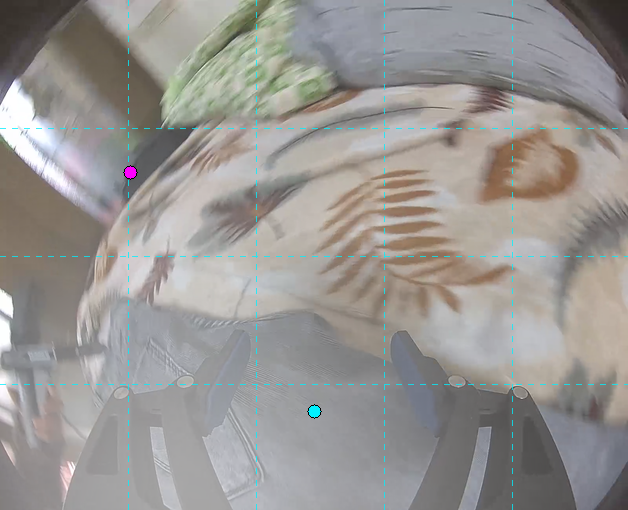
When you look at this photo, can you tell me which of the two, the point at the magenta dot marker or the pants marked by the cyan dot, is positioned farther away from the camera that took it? point at the magenta dot marker
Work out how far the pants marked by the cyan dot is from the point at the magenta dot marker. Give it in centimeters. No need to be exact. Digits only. 71
